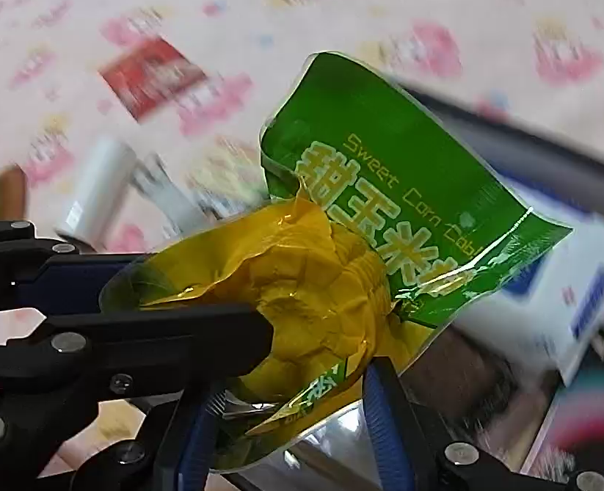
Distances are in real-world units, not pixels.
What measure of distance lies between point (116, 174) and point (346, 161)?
0.308 metres

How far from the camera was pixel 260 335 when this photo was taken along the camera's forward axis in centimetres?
10.2

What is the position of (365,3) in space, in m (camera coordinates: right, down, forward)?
(0.071, -0.266, 0.443)

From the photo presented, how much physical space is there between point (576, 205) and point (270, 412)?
0.716 ft

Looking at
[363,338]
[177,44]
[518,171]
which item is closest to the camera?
[363,338]

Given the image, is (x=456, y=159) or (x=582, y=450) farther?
(x=582, y=450)

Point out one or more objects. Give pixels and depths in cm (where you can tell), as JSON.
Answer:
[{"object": "snack bag", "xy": [370, 233]}, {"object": "white tissue pack", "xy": [554, 291], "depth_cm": 21.4}]

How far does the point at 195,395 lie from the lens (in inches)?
3.63

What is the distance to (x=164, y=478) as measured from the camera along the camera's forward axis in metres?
0.071

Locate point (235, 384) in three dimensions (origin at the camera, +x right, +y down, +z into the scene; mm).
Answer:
(-18, 37, 115)

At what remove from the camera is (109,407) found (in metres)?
0.296

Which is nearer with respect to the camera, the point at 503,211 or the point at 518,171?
the point at 503,211

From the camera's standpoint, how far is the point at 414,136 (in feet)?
0.469

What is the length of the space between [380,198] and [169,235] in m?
0.245

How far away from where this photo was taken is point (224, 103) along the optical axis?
0.409 m

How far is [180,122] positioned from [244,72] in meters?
0.083

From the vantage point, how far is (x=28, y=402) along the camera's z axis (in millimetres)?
63

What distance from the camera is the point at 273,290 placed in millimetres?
114
